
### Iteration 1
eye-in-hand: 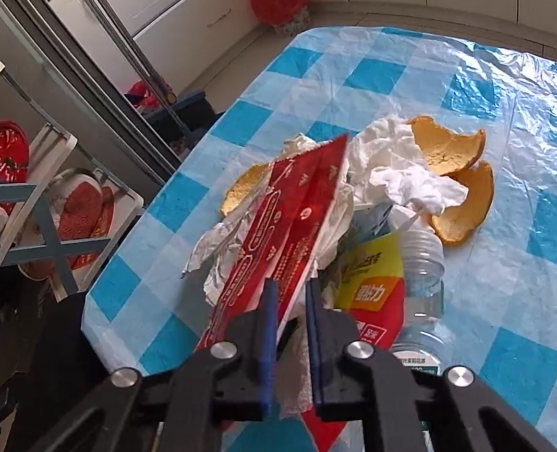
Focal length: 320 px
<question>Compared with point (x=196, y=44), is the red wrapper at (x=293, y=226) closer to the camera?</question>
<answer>Yep.</answer>
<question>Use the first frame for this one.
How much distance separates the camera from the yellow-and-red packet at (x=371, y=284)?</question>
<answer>It's 0.139 m away.</answer>
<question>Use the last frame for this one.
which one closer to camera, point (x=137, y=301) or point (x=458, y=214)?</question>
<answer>Point (x=458, y=214) is closer to the camera.</answer>

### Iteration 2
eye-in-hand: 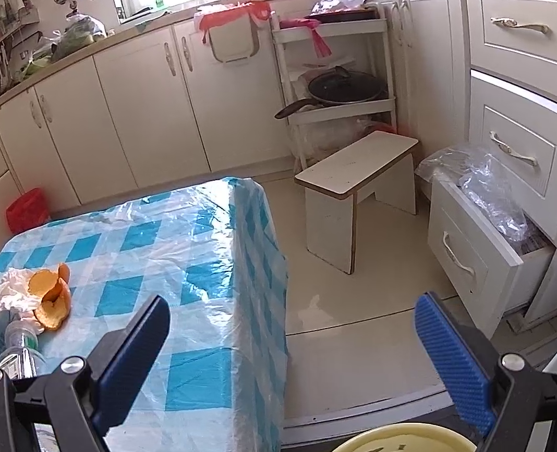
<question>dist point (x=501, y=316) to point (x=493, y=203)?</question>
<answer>Straight line: 0.209 m.</answer>
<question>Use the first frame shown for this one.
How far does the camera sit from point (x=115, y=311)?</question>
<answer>Around 0.280 m.</answer>

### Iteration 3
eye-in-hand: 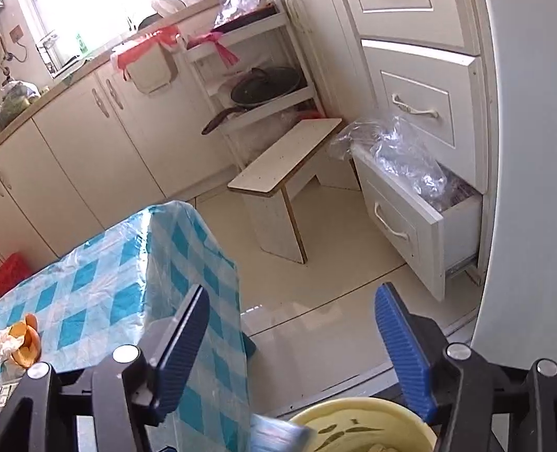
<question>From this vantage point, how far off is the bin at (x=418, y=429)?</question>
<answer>Roughly 0.285 m.</answer>
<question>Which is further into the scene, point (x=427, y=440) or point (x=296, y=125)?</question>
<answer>I think point (x=296, y=125).</answer>

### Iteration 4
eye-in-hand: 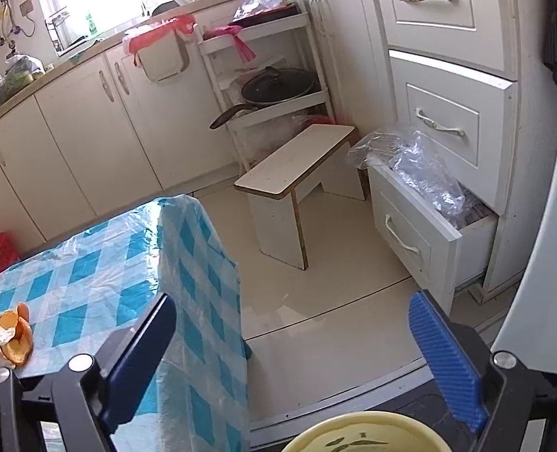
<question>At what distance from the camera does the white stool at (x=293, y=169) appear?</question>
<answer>Close to 0.807 m.</answer>
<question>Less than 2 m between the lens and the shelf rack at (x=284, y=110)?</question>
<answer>Yep.</answer>
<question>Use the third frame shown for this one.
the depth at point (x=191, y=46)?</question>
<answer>I'd say 0.883 m.</answer>
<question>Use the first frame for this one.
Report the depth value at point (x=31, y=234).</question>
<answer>Maybe 0.447 m.</answer>

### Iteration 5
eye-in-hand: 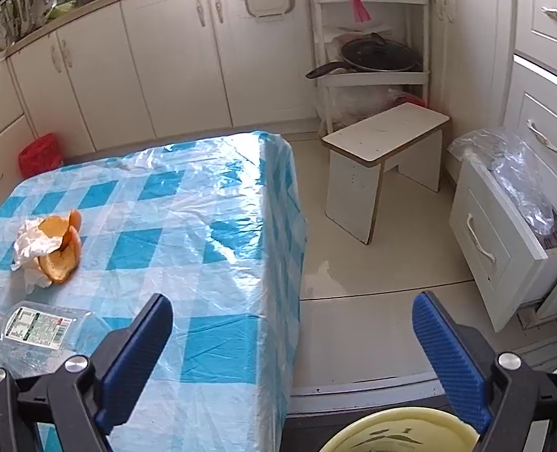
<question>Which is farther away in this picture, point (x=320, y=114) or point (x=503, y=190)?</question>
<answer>My answer is point (x=320, y=114).</answer>
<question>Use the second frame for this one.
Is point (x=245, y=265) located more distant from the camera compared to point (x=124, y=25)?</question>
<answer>Nope.</answer>

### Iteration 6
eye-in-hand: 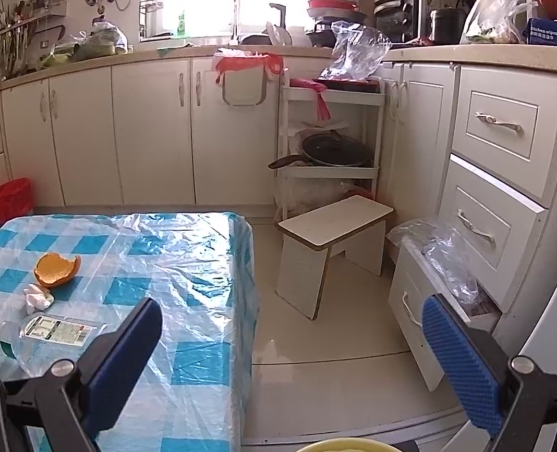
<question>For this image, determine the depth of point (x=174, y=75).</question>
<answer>Depth: 1.179 m.</answer>
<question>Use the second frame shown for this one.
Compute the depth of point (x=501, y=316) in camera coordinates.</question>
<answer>Roughly 0.464 m.</answer>
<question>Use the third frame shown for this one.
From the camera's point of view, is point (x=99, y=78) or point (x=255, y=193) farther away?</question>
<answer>Point (x=99, y=78) is the farther one.</answer>
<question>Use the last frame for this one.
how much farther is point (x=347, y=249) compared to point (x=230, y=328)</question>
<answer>By about 0.882 m.</answer>
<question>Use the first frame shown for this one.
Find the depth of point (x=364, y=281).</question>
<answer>I'd estimate 0.147 m.</answer>
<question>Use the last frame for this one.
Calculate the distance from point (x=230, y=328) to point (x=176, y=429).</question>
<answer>About 0.135 m, straight-line.</answer>
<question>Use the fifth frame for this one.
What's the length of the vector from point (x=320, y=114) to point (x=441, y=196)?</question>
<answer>Just about 0.532 m.</answer>
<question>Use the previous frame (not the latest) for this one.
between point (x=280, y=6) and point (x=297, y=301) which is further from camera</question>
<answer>Point (x=280, y=6), I'd say.</answer>
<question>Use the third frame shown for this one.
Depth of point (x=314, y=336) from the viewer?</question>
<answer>The depth is 0.720 m.</answer>
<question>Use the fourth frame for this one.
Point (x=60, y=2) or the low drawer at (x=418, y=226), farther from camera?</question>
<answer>Farther: point (x=60, y=2)</answer>
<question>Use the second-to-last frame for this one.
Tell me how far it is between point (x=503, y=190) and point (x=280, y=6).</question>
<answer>~0.889 m</answer>
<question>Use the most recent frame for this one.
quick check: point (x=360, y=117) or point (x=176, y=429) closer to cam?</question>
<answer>Point (x=176, y=429).</answer>
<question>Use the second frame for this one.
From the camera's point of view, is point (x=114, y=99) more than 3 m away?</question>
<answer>Nope.</answer>
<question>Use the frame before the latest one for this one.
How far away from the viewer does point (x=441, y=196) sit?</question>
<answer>It's about 0.927 m away.</answer>
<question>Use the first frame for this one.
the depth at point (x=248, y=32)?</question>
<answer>It's about 1.291 m away.</answer>
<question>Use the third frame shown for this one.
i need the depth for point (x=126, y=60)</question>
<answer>Approximately 0.928 m.</answer>
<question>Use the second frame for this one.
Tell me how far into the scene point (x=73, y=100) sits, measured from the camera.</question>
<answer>Estimated at 1.130 m.</answer>
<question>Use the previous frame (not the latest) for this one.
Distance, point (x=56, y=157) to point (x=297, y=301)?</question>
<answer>Best guess: 1.418 m.</answer>
